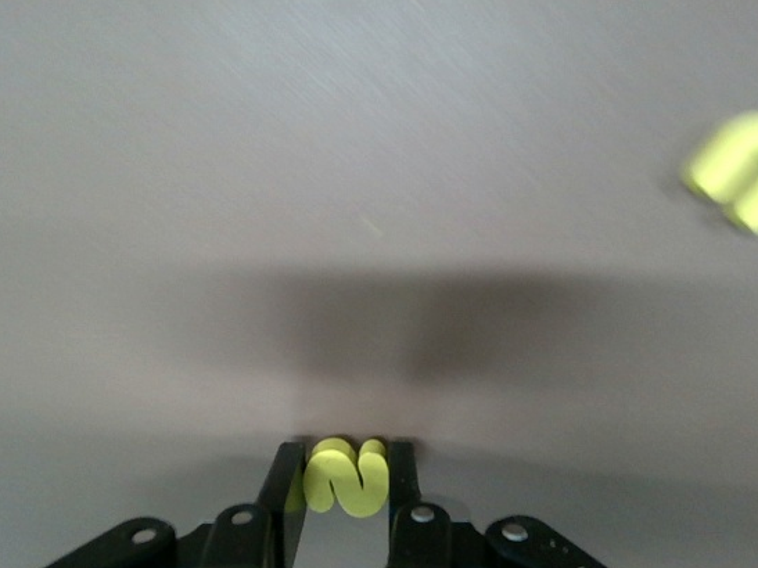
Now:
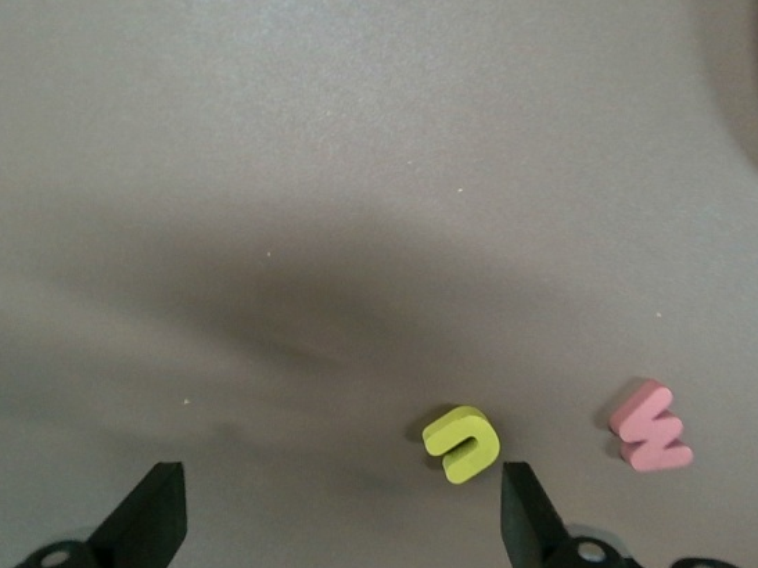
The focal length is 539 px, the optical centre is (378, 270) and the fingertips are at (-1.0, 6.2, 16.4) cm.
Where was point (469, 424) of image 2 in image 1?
[754, 135]
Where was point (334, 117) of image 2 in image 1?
out of view
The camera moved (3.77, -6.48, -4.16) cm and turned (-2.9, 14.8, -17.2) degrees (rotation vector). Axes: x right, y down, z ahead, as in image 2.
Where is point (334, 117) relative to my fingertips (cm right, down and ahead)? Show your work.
Match in image 1: out of view, so can't triangulate
Depth by eye ~ 17.3 cm
Right of the camera = (x - centre x) * depth / focal length = (334 - 378) * 17.3 / 539 = -1.4 cm
Down from the camera = (y - centre y) * depth / focal length = (117 - 270) * 17.3 / 539 = -4.9 cm
Offset = (right, down, depth) - fingertips = (-1.4, -4.9, 17.3) - (-1.0, 6.2, 16.4) = (-0.4, -11.1, 0.9) cm
If I closed now, would that point be between the fingertips? no
